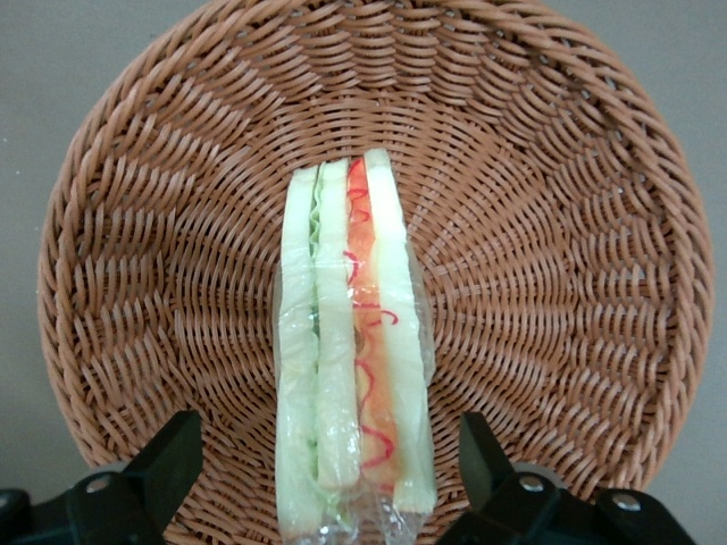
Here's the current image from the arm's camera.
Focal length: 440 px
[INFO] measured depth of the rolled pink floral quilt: no rolled pink floral quilt in this image
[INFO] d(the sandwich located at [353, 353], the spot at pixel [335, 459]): 33 millimetres
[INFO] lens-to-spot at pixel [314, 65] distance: 202 millimetres
